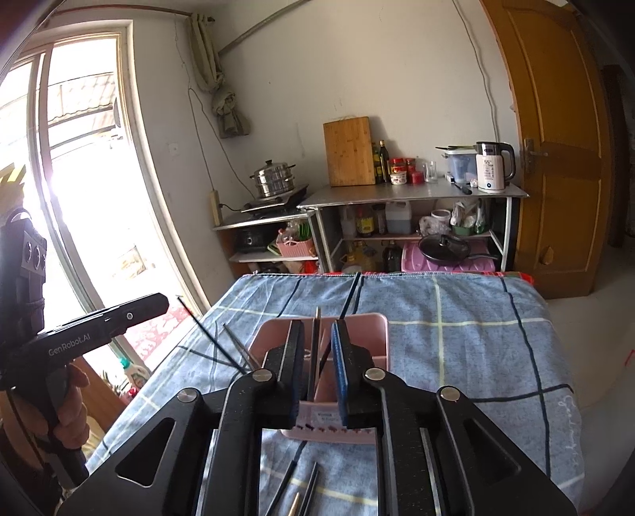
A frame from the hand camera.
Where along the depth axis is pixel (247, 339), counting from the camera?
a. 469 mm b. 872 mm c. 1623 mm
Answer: a
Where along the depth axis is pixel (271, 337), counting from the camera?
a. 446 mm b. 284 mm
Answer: b
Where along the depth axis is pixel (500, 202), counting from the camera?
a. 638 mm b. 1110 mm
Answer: b
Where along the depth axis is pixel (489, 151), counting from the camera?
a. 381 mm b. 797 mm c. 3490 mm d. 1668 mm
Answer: b
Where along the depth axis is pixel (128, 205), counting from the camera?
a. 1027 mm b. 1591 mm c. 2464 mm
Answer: c
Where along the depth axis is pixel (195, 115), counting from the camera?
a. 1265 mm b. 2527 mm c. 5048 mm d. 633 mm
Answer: a
